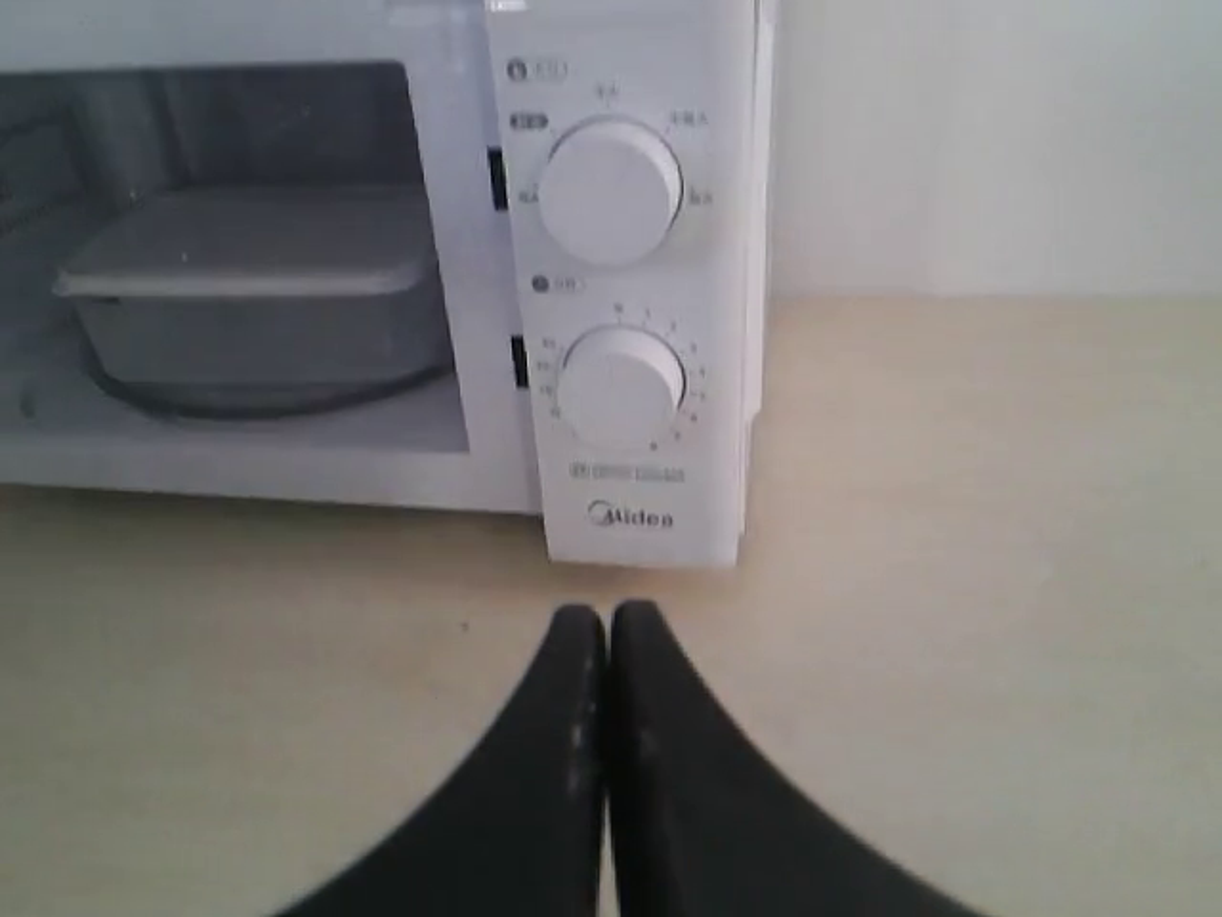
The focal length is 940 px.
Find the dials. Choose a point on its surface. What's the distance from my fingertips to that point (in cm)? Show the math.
Where the fingertips would meet: pixel (603, 669), depth ≈ 12.0 cm
Dials: pixel (611, 191), depth ≈ 29.7 cm
Ahead = object depth − fingertip depth = 29.7 − 12.0 = 17.7 cm
Right of the fingertips ≈ 0.2 cm
Down from the fingertips ≈ -10.4 cm
Straight-line distance = √(ahead² + right² + down²) = √(17.7² + 0.2² + (-10.4)²) = 20.5 cm
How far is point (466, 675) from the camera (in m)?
0.38
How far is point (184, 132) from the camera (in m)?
0.64
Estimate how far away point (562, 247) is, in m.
0.33
